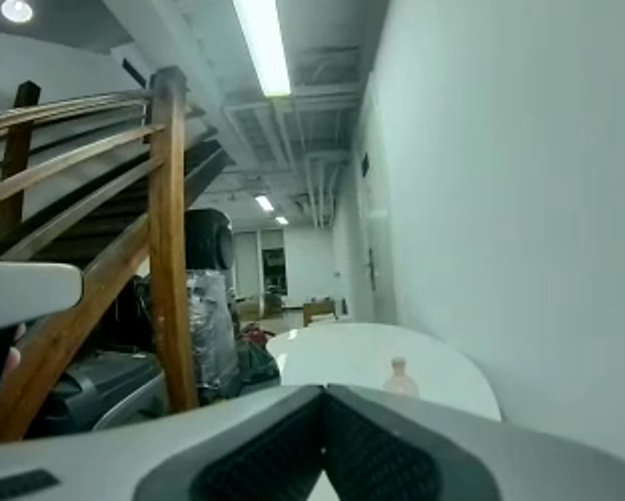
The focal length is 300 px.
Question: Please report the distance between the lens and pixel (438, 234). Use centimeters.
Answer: 88.7

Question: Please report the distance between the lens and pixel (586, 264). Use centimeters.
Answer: 33.8

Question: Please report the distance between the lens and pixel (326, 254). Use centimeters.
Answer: 431.4

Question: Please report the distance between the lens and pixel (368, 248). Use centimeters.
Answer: 212.4

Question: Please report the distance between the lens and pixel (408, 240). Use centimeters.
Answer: 120.4

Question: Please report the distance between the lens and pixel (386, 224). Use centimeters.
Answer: 156.0

